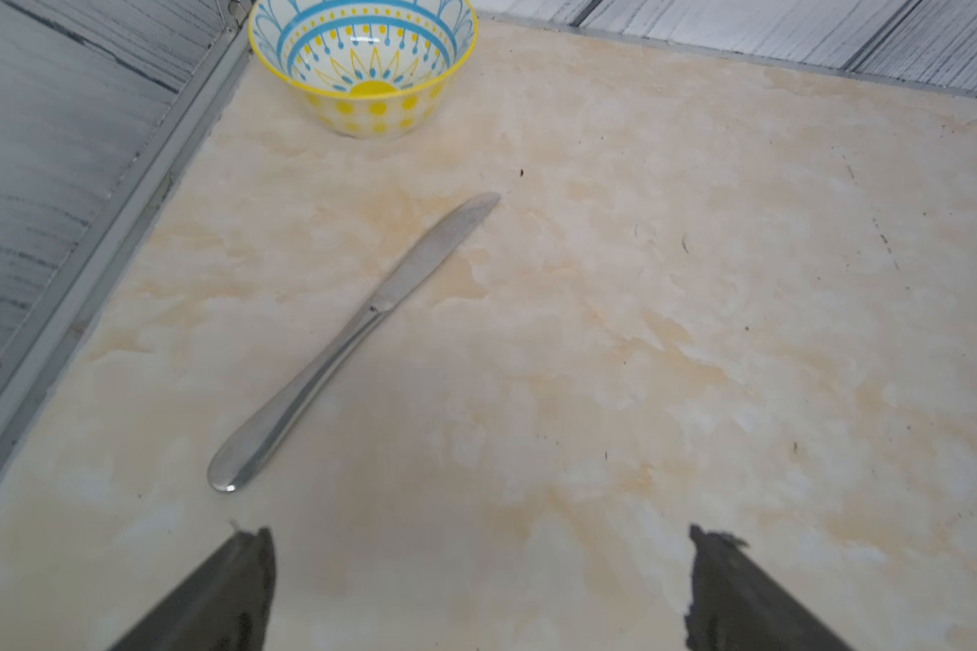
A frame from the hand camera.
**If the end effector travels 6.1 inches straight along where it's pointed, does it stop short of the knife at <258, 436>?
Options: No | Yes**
No

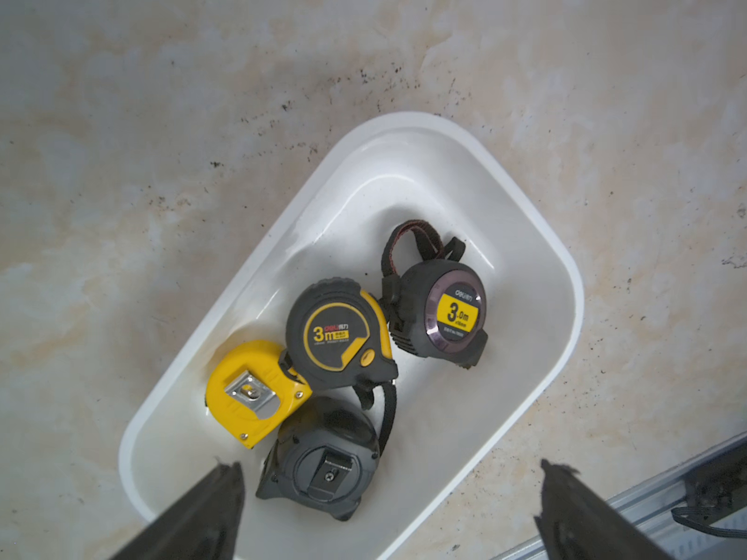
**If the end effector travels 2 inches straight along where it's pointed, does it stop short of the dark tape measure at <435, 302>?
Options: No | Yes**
Yes

